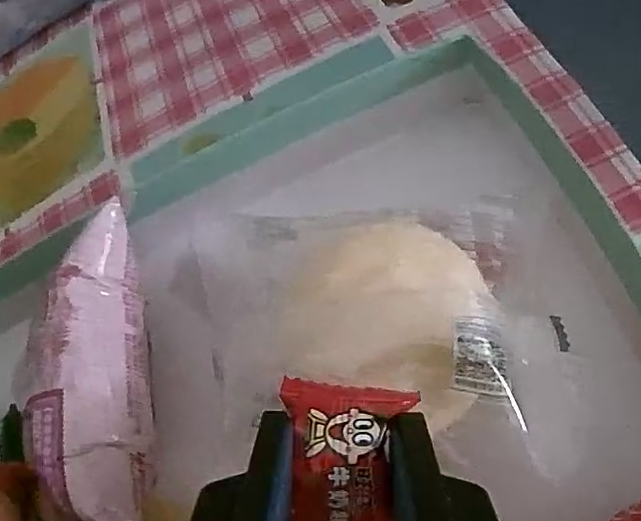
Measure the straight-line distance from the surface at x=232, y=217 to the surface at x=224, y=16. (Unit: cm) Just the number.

11.4

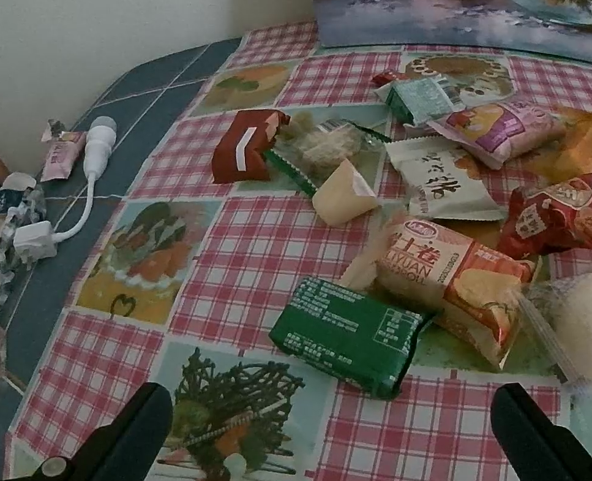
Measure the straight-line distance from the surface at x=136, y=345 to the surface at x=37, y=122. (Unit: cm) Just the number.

98.6

